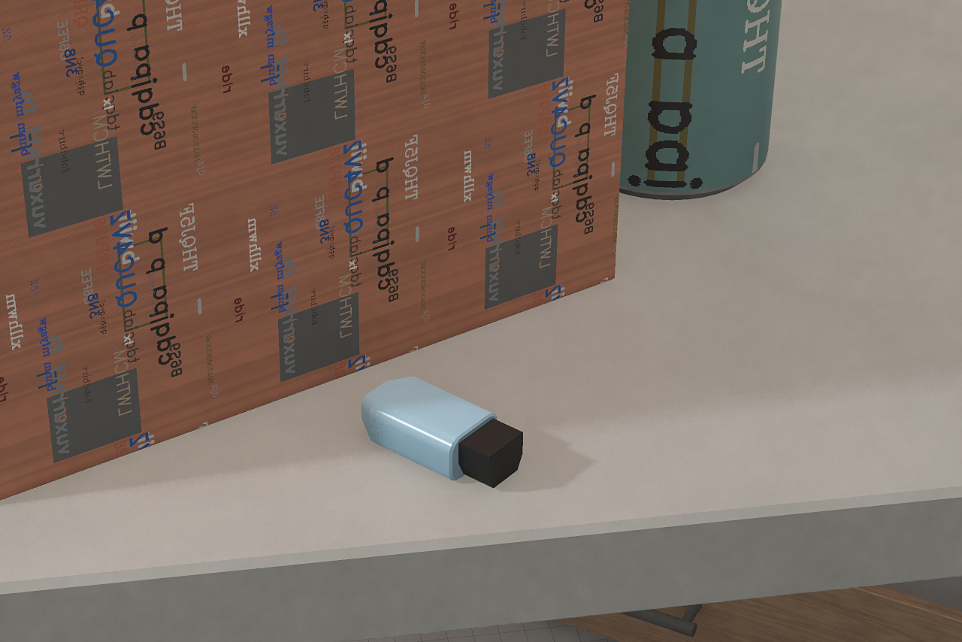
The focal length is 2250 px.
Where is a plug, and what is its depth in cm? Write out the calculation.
Pixel: (441, 431)
Endpoints: (364, 397), (518, 467)
Apparent size = √((518 − 364)² + (467 − 397)²) = 169 px
Actual size ≈ 4.5 cm
Depth = focal length × actual size ÷ apparent size = 2250 × 4.5 ÷ 169 = 59.9 cm
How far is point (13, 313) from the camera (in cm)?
53.9
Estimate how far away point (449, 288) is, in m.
0.619
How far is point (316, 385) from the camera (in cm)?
60.7
